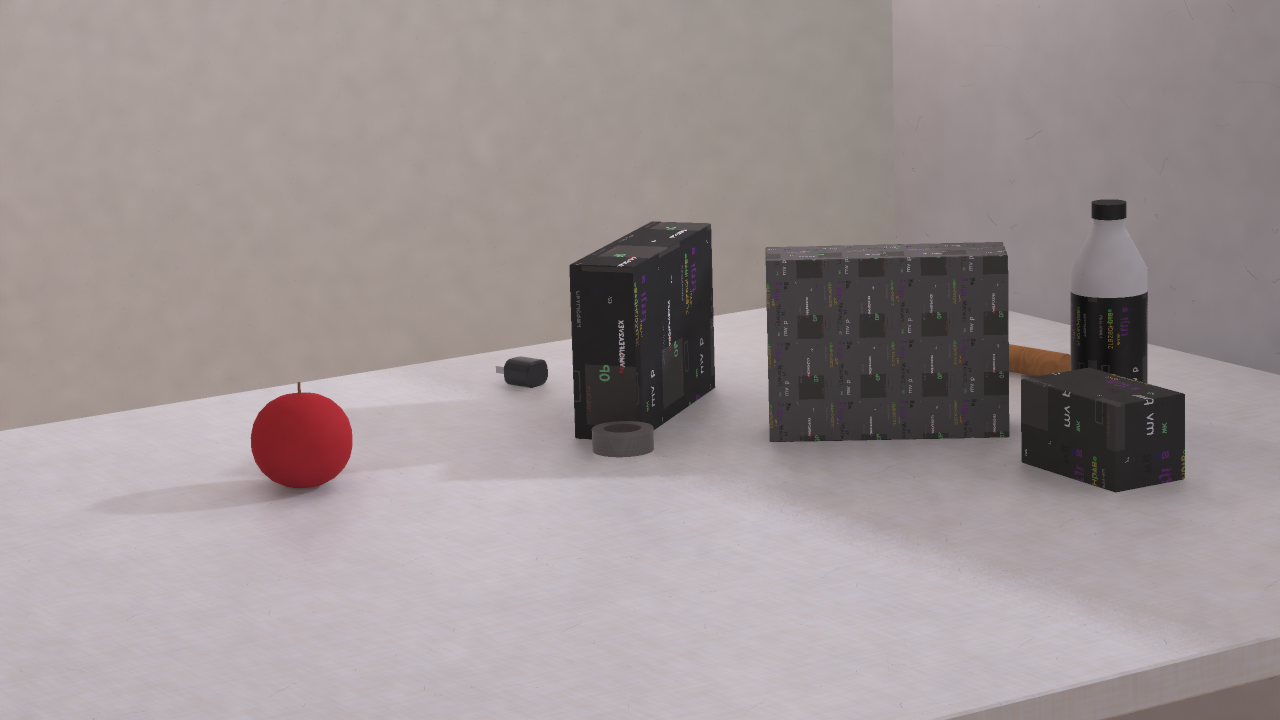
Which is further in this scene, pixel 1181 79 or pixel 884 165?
pixel 884 165

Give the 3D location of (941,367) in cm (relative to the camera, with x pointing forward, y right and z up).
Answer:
(293.5, 25.6, -0.6)

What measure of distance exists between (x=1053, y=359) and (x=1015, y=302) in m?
0.321

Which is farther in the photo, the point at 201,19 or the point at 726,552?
the point at 201,19

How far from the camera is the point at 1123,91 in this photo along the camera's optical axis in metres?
3.276

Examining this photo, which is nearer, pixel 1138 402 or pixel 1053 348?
pixel 1138 402

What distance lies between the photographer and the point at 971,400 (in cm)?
294.0

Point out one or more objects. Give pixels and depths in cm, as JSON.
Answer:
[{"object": "box", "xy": [643, 326], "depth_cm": 296.9}, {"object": "bottle", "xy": [1109, 298], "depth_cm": 294.4}]

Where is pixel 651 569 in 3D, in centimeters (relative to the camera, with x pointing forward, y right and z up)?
(257.5, 0.9, -15.6)

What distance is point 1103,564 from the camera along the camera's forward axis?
2552mm

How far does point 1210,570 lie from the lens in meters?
2.528

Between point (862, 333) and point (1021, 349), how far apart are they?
29.2 cm

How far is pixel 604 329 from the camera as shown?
295.7 centimetres

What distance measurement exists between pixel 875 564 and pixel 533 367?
68.7 centimetres

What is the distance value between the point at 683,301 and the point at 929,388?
25.6 centimetres

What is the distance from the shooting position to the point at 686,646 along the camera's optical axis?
2.382 meters

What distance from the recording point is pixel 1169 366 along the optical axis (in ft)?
10.491

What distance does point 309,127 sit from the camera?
220.81 inches
